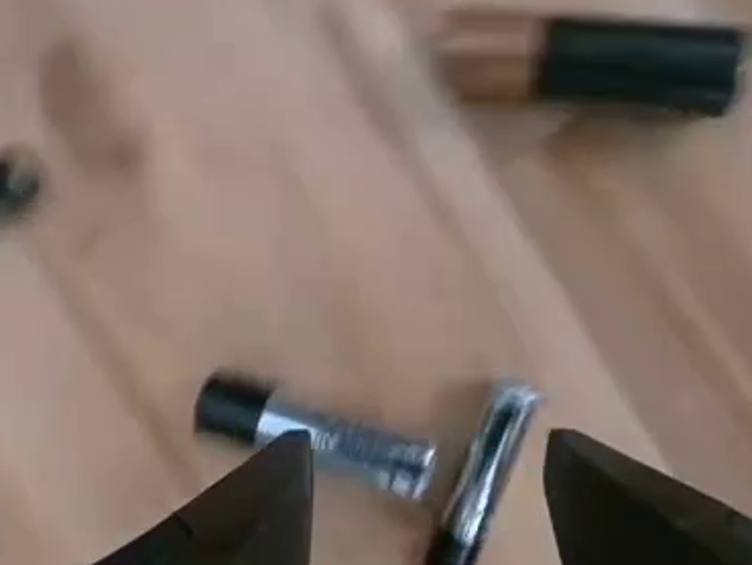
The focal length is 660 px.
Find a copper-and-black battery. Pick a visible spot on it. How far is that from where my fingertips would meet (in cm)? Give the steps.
Where the fingertips would meet: at (439, 459), depth: about 10.9 cm
Copper-and-black battery: at (590, 59), depth: about 11.0 cm
Ahead = object depth - fingertip depth = 11.0 - 10.9 = 0.1 cm
Right of the fingertips: about 2.6 cm
Down from the fingertips: about -6.7 cm
Distance = sqrt(ahead^2 + right^2 + down^2) = sqrt(0.1^2 + 2.6^2 + (-6.7)^2) = 7.2 cm
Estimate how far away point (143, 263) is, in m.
0.140
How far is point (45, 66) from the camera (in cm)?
13.8
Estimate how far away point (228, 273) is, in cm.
13.7
